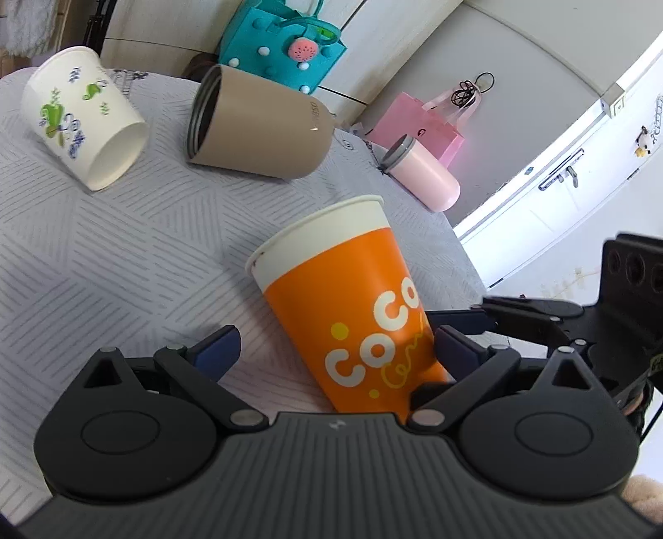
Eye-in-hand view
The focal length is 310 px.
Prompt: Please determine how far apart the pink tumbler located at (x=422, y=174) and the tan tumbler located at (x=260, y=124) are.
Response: Roughly 271 millimetres

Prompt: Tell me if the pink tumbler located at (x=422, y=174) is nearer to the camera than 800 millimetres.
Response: Yes

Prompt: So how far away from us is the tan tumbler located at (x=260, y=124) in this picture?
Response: Roughly 189 millimetres

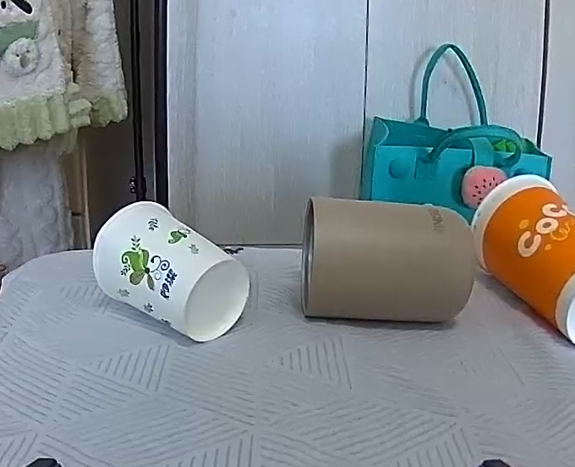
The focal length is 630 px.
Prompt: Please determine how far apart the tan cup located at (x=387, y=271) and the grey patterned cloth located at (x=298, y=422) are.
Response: Roughly 123 millimetres

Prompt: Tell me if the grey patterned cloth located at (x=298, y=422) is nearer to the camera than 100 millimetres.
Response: No

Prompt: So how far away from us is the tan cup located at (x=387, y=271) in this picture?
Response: Roughly 376 millimetres

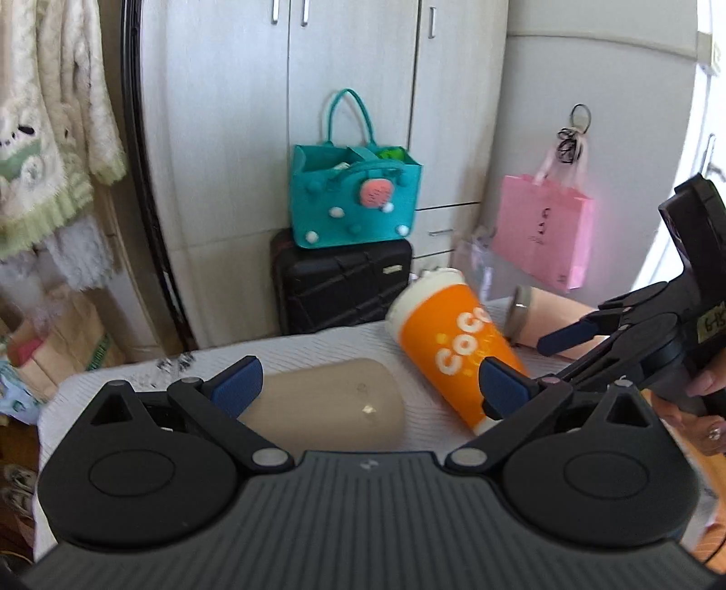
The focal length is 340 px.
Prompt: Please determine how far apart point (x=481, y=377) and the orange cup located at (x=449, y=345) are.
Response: Roughly 116 millimetres

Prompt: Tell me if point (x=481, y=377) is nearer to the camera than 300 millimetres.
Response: Yes

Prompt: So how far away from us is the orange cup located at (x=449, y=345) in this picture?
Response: Roughly 253 millimetres

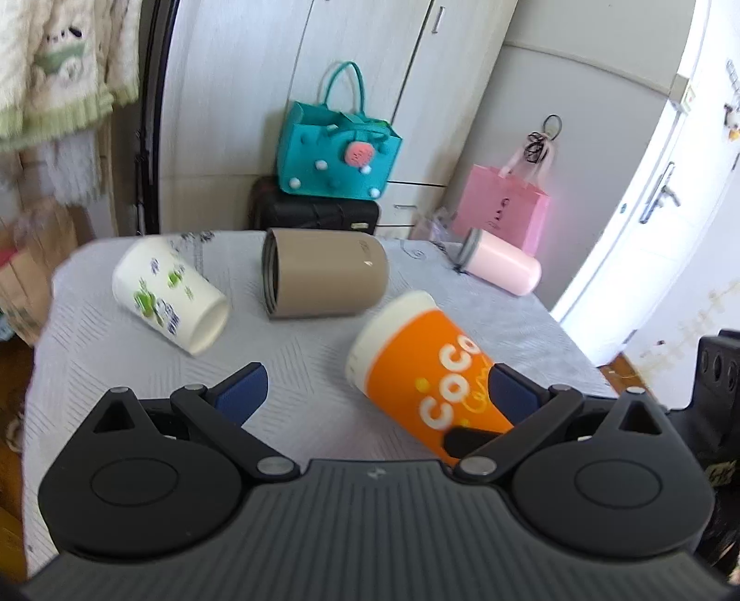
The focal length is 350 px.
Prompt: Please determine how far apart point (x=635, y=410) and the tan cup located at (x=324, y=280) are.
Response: Roughly 237 millimetres

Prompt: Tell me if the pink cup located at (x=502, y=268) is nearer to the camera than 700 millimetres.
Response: Yes

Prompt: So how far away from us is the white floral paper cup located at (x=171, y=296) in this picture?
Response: Roughly 214 millimetres

